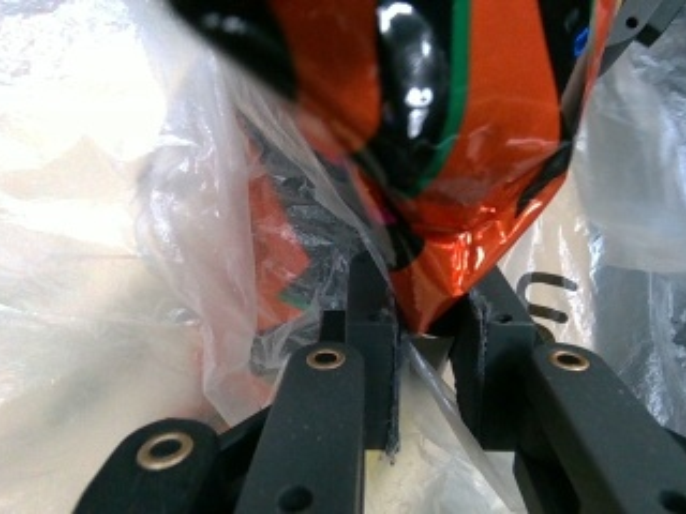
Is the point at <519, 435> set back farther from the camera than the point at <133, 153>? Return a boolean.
False
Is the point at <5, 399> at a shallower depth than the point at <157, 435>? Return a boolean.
False
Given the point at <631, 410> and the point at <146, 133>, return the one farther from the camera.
point at <146, 133>
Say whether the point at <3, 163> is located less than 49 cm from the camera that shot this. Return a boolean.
True
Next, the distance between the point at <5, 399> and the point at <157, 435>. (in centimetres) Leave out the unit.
15.6
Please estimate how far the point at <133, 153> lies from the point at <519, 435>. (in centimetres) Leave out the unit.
19.9
